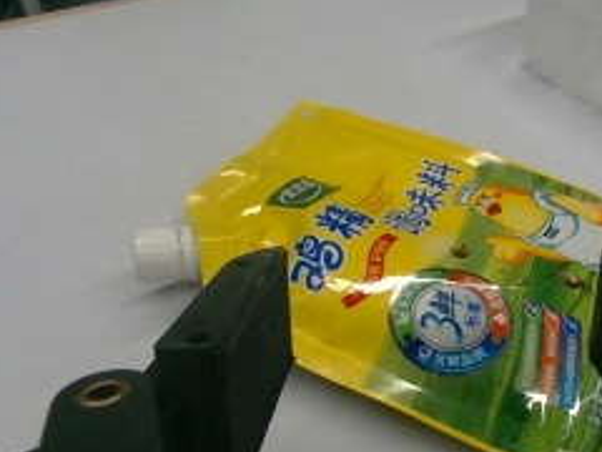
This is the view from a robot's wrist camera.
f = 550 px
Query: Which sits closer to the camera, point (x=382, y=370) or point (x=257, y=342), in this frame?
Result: point (x=257, y=342)
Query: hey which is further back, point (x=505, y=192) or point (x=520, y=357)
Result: point (x=505, y=192)
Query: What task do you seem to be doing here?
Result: Picking up a seasoning pouch.
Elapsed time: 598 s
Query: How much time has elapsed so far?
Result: 598 seconds have elapsed.
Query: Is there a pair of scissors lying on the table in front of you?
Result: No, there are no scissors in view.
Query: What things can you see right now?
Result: I can see a yellow and green pouch with a white cap, a pale table surface, part of a white object in the corner, and my dark gripper fingers.
